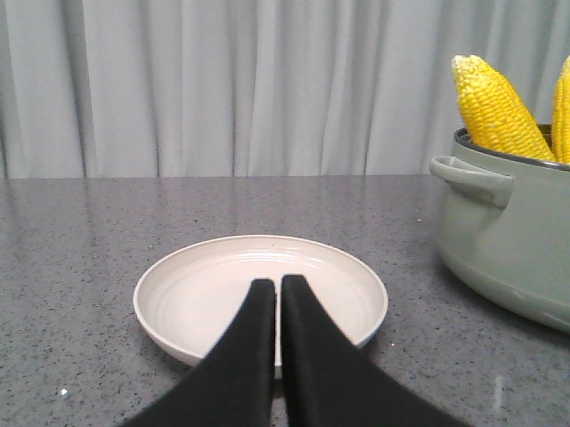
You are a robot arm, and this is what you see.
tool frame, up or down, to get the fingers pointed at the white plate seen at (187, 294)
down
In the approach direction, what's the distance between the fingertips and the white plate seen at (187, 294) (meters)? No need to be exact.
roughly 0.22 m
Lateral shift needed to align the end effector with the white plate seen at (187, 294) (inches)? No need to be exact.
left by 3 in
